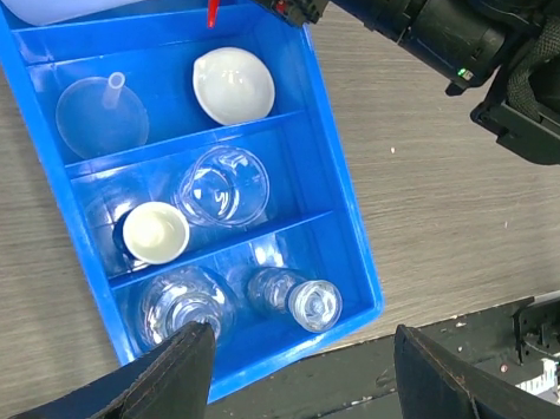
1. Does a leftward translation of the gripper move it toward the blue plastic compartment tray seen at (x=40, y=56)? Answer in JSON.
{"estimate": true}
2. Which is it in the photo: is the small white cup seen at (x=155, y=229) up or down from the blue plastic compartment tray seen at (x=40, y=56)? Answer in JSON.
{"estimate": "down"}
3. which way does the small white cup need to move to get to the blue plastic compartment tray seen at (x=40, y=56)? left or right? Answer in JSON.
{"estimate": "left"}
